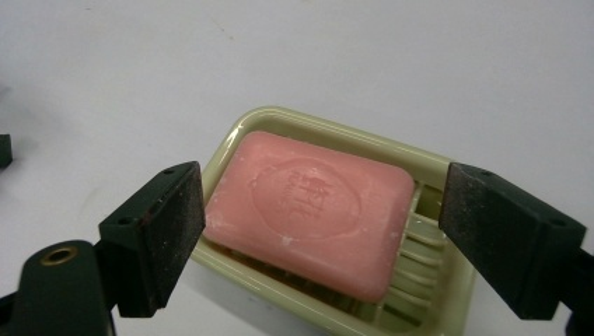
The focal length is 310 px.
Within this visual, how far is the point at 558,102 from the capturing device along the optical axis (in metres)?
0.174

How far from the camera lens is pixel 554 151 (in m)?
0.161

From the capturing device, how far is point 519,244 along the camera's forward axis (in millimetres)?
68

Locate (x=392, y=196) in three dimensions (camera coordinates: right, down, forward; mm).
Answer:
(37, 11, 115)

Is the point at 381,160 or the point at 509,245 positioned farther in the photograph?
the point at 381,160

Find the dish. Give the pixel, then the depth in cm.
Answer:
(433, 279), 11.9 cm

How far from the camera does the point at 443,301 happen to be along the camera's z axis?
4.27 inches

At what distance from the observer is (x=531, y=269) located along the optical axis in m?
0.066

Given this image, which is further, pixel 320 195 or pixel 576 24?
pixel 576 24

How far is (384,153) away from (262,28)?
0.157 m

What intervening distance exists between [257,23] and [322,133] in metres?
0.144

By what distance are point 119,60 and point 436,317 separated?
10.67 inches

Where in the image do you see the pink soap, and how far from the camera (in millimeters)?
(308,210), 115 millimeters

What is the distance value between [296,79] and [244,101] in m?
0.039

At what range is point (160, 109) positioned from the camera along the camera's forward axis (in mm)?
210

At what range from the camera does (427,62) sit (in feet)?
0.658

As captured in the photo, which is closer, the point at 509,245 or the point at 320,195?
the point at 509,245

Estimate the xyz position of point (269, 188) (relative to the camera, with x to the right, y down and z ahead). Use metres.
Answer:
(-0.010, 0.008, 0.121)

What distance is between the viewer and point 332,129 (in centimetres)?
14.5
